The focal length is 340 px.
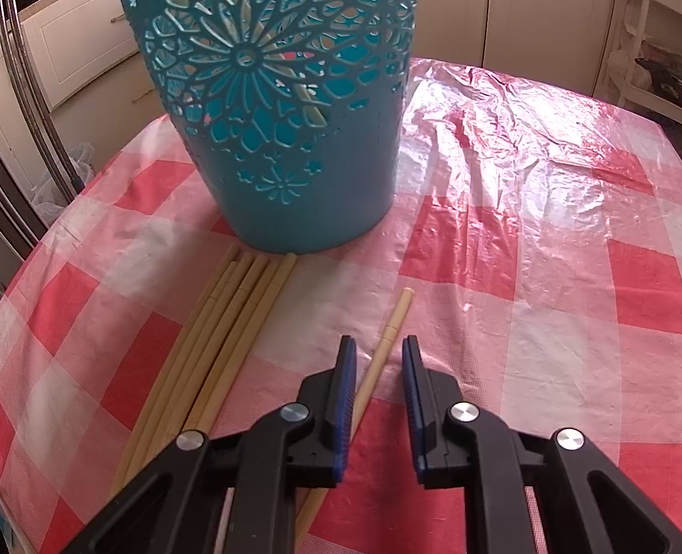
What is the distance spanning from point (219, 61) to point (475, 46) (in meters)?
1.054

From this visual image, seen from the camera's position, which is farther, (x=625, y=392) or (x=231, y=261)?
(x=231, y=261)

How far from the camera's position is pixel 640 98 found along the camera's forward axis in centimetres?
48.4

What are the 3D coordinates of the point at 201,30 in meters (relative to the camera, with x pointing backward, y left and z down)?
(-0.075, 0.044, -0.071)

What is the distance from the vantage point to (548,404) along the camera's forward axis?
0.105 meters

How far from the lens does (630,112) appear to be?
22.7 centimetres

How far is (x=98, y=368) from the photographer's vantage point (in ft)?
0.450

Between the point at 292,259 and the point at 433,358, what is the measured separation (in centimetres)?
7.9

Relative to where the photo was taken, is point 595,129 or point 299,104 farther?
point 595,129

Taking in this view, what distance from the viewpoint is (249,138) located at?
111 millimetres

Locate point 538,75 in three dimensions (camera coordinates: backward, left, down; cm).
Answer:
(-77.7, -58.3, -61.5)

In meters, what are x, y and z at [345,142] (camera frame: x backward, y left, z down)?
(-0.120, -0.001, -0.050)

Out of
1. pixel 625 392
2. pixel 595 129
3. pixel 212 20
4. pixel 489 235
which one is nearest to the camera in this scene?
pixel 212 20

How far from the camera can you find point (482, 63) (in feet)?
2.767

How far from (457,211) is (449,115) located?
11.0 centimetres

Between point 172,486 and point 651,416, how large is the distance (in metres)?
0.166

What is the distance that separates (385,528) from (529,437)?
0.058 m

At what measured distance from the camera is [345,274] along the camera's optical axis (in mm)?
156

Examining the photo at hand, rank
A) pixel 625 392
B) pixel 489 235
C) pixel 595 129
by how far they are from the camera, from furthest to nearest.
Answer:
pixel 595 129 → pixel 489 235 → pixel 625 392

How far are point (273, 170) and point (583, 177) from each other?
194mm

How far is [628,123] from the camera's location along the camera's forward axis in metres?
0.215

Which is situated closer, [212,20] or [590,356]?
[212,20]

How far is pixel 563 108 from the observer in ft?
0.760
